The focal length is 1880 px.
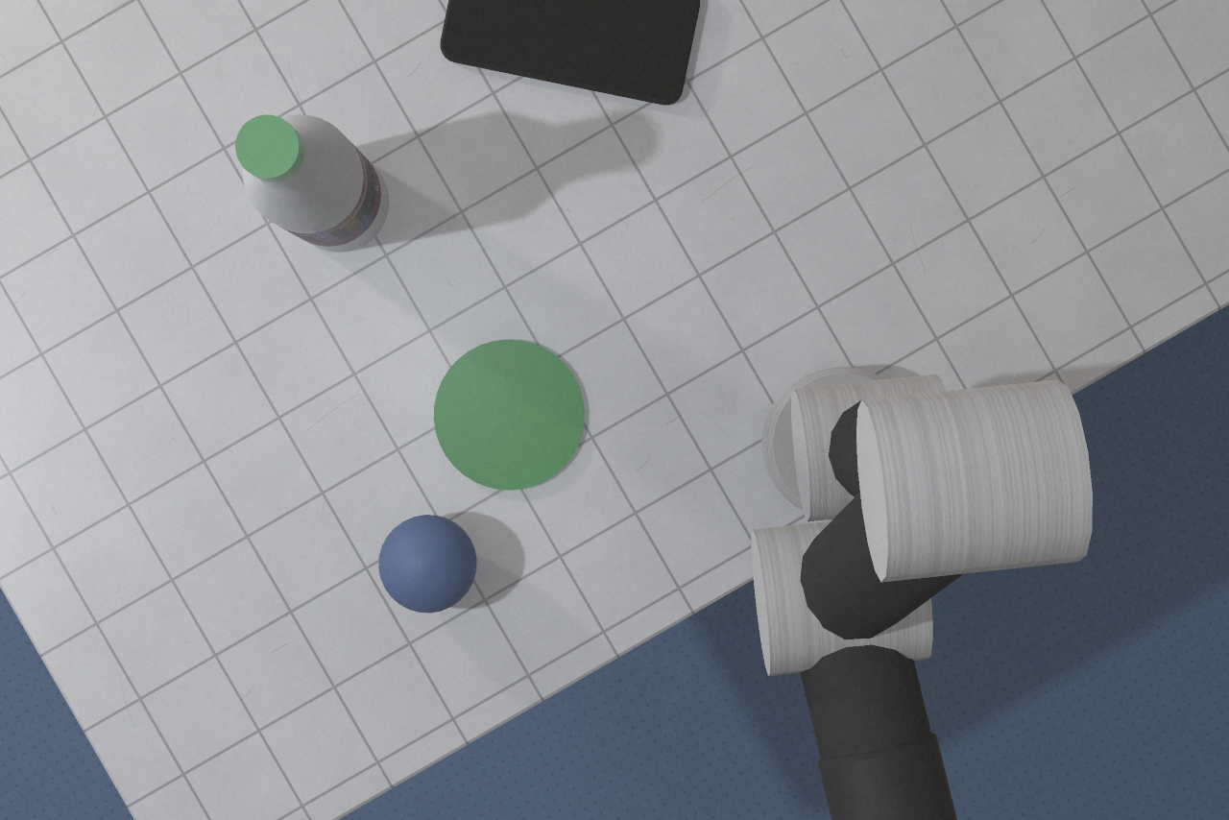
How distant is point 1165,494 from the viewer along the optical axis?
6.394ft

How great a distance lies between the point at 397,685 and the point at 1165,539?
1089 mm

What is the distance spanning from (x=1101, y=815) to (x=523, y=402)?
1.09 meters

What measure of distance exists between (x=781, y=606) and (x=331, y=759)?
38.6cm

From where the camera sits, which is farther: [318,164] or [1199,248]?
[1199,248]

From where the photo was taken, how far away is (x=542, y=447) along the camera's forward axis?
1.11 metres

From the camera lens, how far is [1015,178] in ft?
3.66

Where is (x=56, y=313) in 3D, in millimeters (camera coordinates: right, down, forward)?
(-332, -57, 1116)

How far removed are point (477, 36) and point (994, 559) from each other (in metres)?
0.55

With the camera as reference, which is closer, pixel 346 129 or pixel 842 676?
pixel 842 676

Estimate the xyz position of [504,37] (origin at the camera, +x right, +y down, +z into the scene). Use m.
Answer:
(-0.065, -0.220, 1.109)

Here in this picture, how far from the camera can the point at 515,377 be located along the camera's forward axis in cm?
111.2

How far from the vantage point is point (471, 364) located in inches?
43.79

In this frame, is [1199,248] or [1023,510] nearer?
[1023,510]

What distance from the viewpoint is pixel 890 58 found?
1117 mm

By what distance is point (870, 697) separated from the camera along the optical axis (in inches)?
33.28

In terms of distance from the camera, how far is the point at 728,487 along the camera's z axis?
1.12 meters
